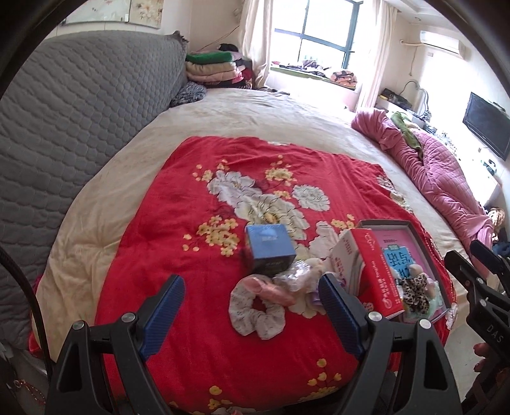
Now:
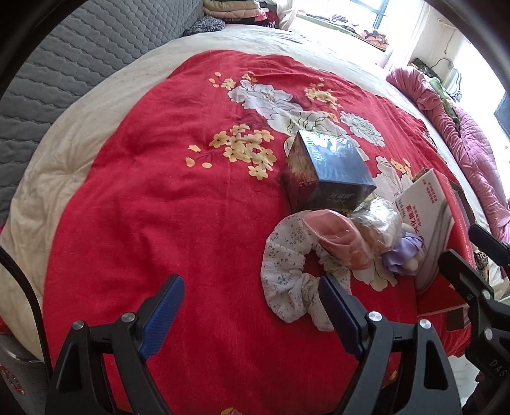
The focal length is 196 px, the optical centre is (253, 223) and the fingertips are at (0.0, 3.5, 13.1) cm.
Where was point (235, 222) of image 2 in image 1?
[213, 284]
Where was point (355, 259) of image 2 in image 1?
[281, 301]
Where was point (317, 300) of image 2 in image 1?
[257, 322]
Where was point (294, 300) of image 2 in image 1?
[245, 323]
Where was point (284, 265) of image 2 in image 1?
[240, 305]
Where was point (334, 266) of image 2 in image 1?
[270, 304]
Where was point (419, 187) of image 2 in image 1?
[341, 244]
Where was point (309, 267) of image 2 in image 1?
[256, 305]
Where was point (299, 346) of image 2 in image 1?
[252, 348]
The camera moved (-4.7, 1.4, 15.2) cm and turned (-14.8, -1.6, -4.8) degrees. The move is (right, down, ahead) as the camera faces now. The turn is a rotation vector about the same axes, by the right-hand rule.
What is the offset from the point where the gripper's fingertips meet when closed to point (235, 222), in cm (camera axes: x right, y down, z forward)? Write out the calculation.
Match in image 1: (213, 284)
Lens distortion: too large to triangulate
Depth: about 19.0 cm
Right of the camera = (x - centre x) * depth / focal length = (235 - 253) * 19.0 / 196 = -1.7 cm
Down from the camera = (y - centre y) * depth / focal length = (222 - 223) * 19.0 / 196 = -0.1 cm
Offset = (right, down, depth) - fingertips = (-1.7, -0.1, 19.0) - (0.0, 3.5, 13.1) = (-1.7, -3.6, 5.9) cm
Between the fingers? no
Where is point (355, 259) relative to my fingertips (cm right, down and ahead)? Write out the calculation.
Match in image 1: (281, 301)
Lens distortion: too large to triangulate
Depth: about 14.5 cm
Right of the camera: about 8.5 cm
Down from the camera: about 3.0 cm
Offset = (right, down, depth) - fingertips = (8.5, 3.0, 14.5) - (0.0, 3.5, 13.1) = (8.5, -0.5, 1.4) cm
Between the fingers? no
